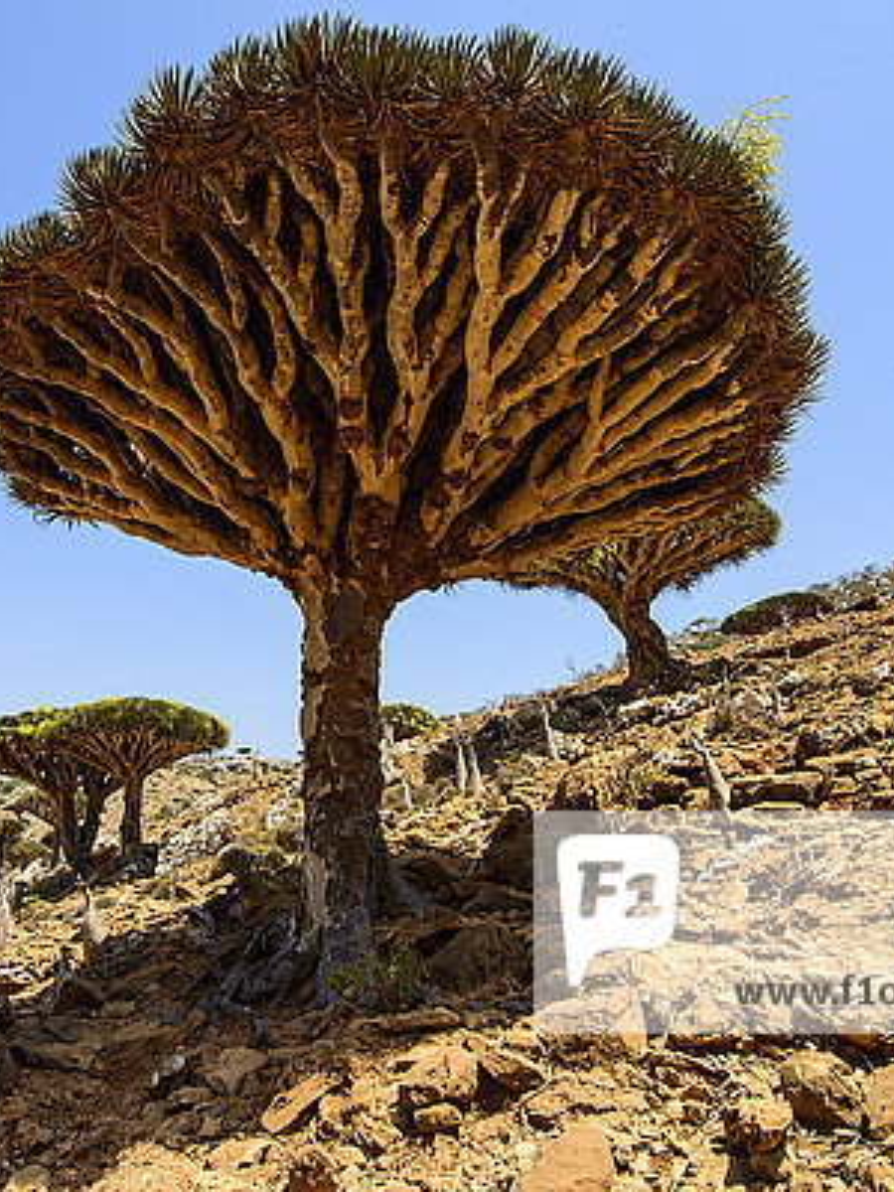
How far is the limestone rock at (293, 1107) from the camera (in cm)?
371.7
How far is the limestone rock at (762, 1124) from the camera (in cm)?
287.2
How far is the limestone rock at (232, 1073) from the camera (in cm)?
421.9
